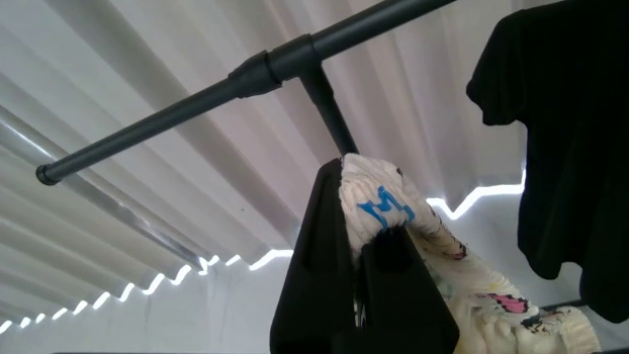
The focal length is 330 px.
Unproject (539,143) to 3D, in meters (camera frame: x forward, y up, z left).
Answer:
(0.514, 0.053, -0.354)

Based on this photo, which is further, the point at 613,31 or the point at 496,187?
the point at 496,187

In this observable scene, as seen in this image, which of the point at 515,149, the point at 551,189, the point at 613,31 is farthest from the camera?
the point at 515,149

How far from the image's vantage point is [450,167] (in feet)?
4.161

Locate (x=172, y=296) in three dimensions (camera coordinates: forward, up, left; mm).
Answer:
(1630, -599, 708)

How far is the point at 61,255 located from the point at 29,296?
0.526m

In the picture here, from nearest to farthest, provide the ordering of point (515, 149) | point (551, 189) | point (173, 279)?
point (551, 189), point (515, 149), point (173, 279)

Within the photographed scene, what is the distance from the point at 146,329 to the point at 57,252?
21.20 inches

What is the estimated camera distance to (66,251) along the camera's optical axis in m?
1.426

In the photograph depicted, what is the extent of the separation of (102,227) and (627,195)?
1.570 meters

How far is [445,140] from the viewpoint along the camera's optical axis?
1159 millimetres

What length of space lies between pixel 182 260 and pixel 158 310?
27.8cm

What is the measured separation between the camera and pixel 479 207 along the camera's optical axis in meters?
1.314

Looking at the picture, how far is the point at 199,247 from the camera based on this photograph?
1595mm

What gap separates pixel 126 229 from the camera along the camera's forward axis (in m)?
1.353

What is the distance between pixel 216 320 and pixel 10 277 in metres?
1.008

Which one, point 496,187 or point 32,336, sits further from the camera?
point 32,336

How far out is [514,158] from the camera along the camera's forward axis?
1.210 meters

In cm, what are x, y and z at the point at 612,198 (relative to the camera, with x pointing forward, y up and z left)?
(48.8, -3.2, -44.7)

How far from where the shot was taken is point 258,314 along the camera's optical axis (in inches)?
56.05

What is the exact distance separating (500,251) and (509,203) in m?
0.204

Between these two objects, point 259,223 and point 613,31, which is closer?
point 613,31

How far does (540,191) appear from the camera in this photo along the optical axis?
0.584 meters
